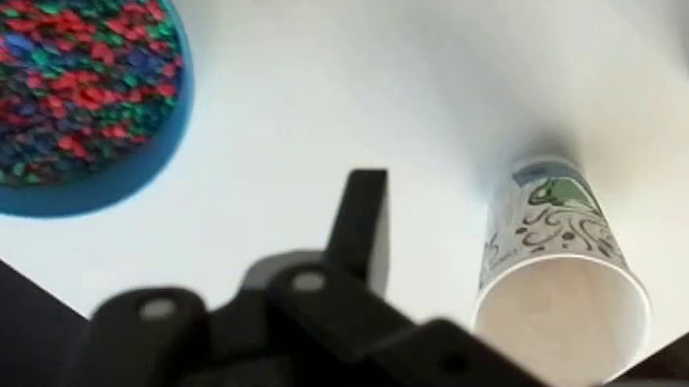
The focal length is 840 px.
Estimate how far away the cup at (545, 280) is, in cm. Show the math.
Physical span ≈ 7.9 cm
Endpoints: (475, 319), (617, 242)
Span in the image = √((617 − 475)² + (319 − 242)²) = 162 px
Depth = focal length × physical span / span in the image = 840 × 7.9 / 162 = 41.0 cm
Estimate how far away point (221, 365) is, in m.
0.110
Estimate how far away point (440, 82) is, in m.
0.466
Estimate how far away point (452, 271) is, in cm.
52.7
